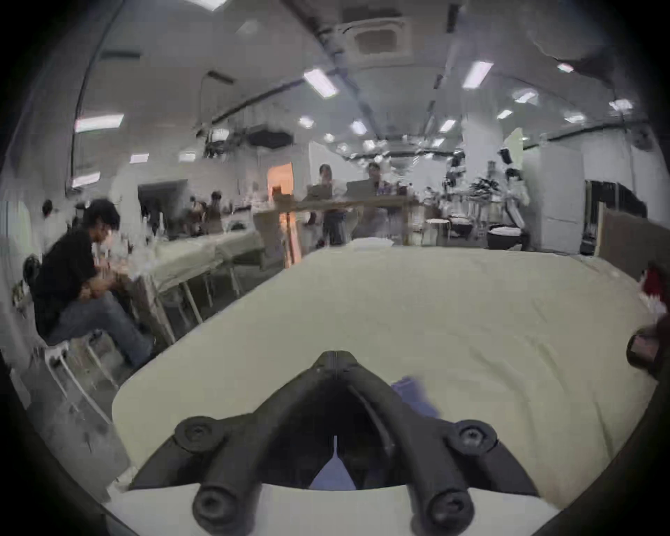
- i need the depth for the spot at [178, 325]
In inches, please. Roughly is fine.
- The spot at [178, 325] sits about 56 in away.
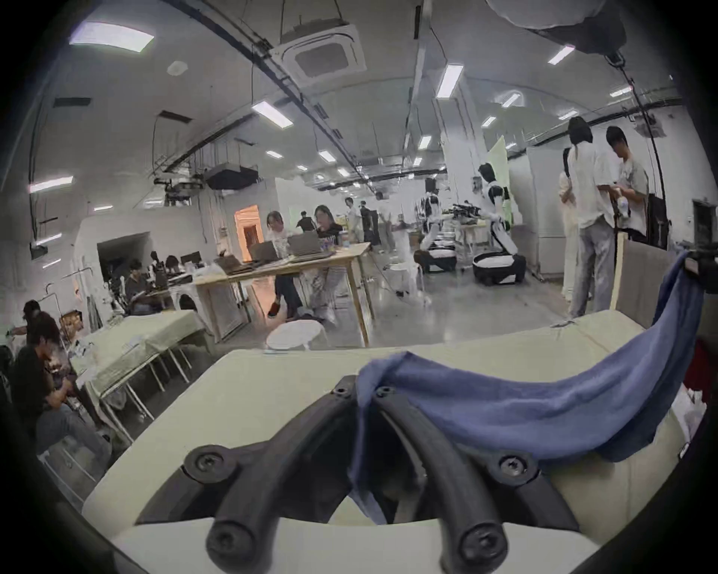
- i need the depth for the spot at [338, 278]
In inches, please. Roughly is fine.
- The spot at [338, 278] sits about 92 in away.
